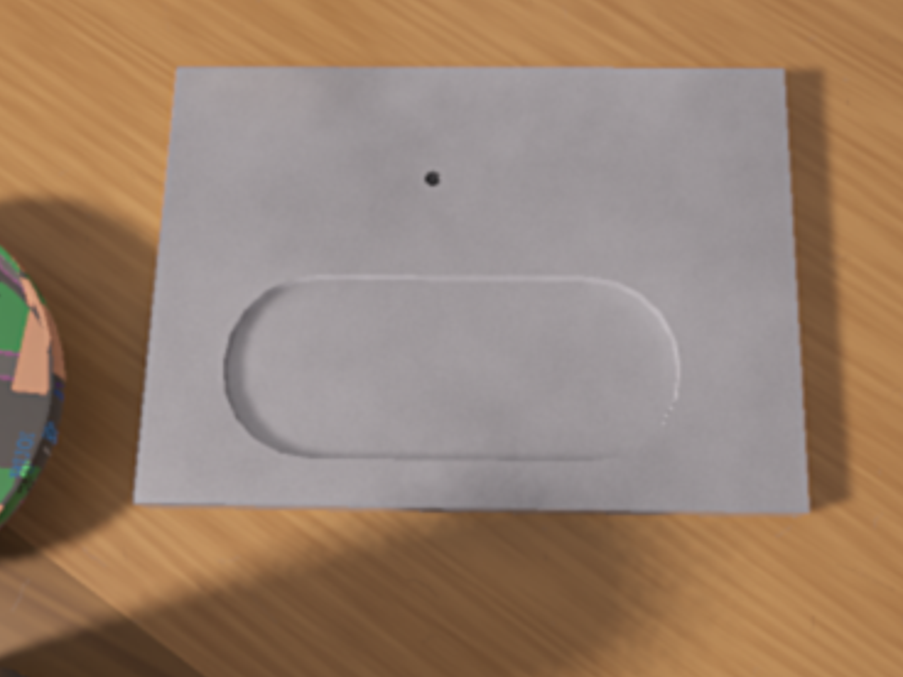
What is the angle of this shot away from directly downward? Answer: 16 degrees
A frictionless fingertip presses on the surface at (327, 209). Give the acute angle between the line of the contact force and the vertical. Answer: 0 degrees
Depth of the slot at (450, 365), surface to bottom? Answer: 0.004 m
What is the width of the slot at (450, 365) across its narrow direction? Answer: 0.052 m
